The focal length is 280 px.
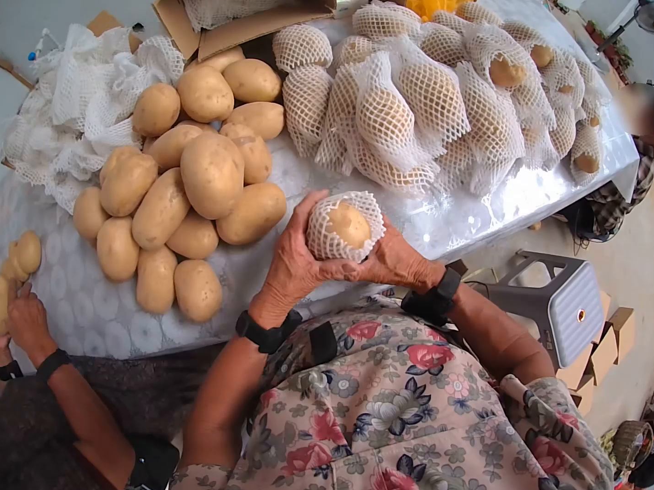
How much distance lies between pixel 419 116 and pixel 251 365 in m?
0.377

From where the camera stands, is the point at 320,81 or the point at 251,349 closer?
the point at 251,349

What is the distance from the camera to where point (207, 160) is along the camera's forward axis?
0.286 metres

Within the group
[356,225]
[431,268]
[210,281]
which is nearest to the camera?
[356,225]

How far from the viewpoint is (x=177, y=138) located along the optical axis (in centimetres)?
31.6

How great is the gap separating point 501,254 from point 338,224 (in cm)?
113.8

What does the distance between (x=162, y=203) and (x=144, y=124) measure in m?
0.150

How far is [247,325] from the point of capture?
0.987 feet

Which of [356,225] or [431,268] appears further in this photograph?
[431,268]

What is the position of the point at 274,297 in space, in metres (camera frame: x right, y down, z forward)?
(-0.059, 0.059, 0.309)

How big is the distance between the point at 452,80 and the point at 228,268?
42.8 cm

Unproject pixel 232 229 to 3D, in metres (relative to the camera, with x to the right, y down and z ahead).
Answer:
(-0.127, -0.022, 0.368)

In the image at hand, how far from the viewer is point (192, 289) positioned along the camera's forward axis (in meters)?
0.361

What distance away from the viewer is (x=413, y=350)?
0.867 feet

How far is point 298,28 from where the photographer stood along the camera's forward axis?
1.177ft

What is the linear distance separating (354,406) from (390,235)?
20.7 cm

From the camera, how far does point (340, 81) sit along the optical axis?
36.2 centimetres

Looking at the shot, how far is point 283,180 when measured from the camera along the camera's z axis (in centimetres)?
42.9

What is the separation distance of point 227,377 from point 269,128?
1.140ft

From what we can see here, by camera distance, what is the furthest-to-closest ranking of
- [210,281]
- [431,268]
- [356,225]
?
1. [210,281]
2. [431,268]
3. [356,225]

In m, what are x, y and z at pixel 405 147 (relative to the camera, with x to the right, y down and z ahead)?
(0.099, -0.122, 0.328)

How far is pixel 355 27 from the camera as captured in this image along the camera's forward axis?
400 millimetres

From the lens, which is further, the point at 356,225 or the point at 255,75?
the point at 255,75
